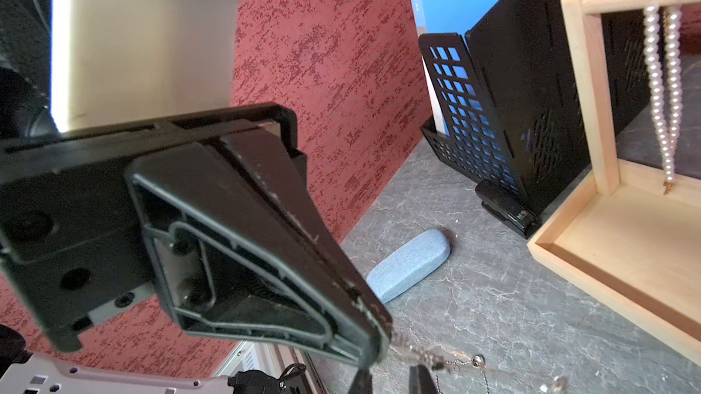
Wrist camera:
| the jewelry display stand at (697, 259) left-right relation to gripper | right |
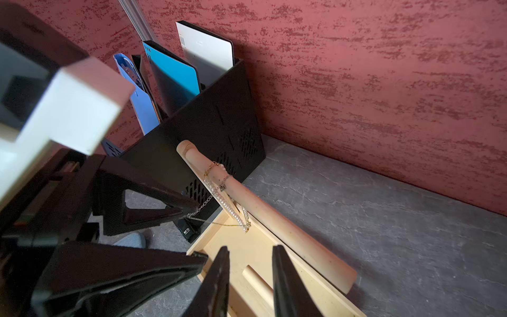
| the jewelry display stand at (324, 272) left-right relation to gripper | right |
